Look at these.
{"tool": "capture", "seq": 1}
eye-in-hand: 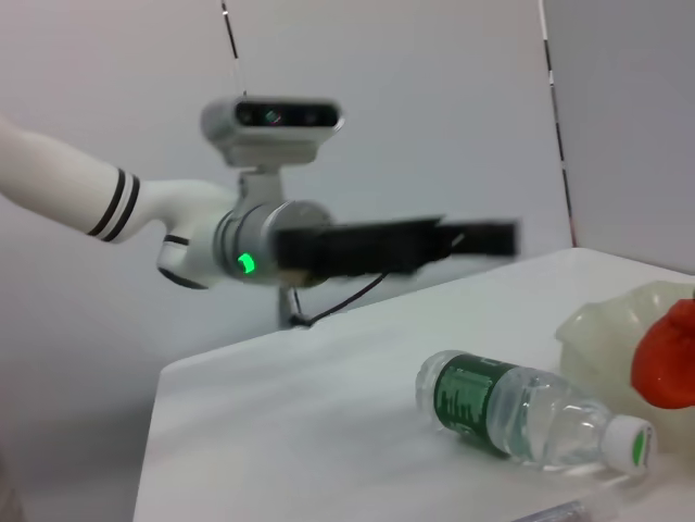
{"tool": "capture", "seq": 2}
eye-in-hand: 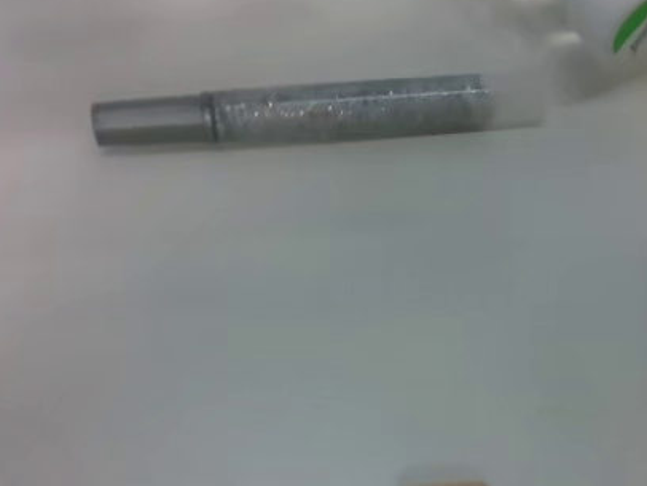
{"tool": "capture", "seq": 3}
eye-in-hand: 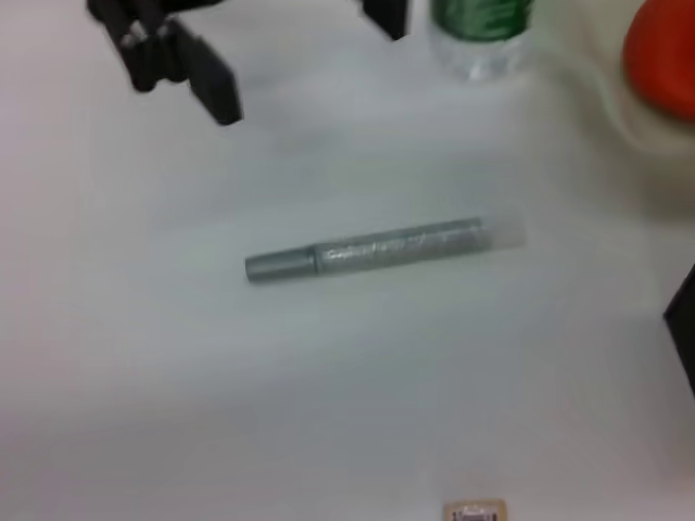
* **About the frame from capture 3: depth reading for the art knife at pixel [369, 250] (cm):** 30.2
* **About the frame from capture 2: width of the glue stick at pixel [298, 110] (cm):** 1.6
